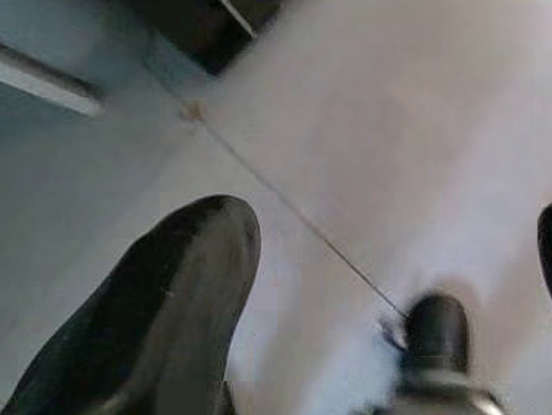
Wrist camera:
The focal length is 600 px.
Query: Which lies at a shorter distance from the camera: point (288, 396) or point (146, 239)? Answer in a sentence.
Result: Point (146, 239) sits closer.
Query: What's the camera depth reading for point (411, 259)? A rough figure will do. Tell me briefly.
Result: Somewhere near 640 mm.
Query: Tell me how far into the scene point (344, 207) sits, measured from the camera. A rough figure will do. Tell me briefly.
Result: 664 mm from the camera.
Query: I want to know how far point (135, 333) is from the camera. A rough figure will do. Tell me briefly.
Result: About 65 mm from the camera.
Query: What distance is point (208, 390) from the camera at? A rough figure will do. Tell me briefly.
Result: Roughly 82 mm.
